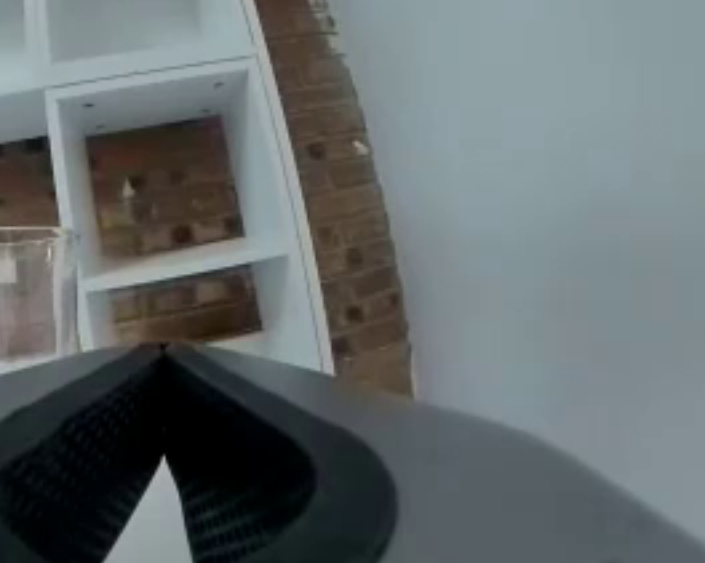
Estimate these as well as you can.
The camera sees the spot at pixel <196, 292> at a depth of 77 cm.
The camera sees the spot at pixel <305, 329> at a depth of 55 cm.
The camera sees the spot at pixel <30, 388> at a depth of 7 cm.
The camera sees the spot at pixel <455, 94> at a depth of 66 cm.
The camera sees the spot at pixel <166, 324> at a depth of 75 cm.
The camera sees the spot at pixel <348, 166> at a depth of 89 cm.
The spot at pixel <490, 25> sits 54 cm from the camera.
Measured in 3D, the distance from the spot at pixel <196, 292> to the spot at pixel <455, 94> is 59 cm.
